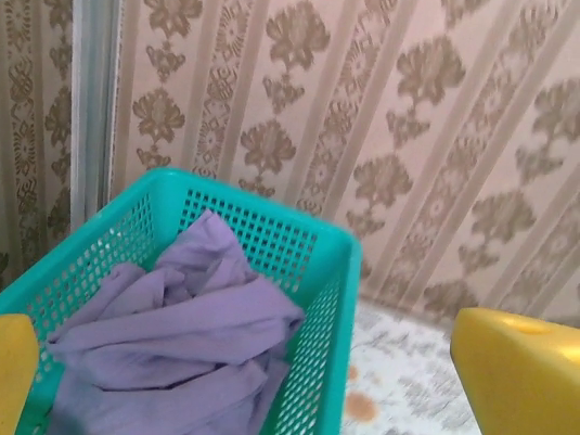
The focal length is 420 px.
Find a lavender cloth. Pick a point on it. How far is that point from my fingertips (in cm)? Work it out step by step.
Where the fingertips would meet: pixel (244, 329), depth: about 9.4 cm
Lavender cloth: pixel (174, 350), depth: about 35.5 cm
Ahead = object depth - fingertip depth = 35.5 - 9.4 = 26.1 cm
Right of the fingertips: about -5.5 cm
Down from the fingertips: about 11.4 cm
Distance = sqrt(ahead^2 + right^2 + down^2) = sqrt(26.1^2 + (-5.5)^2 + 11.4^2) = 29.0 cm
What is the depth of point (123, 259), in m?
0.464
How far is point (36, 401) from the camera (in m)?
0.351
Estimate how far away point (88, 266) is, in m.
0.406
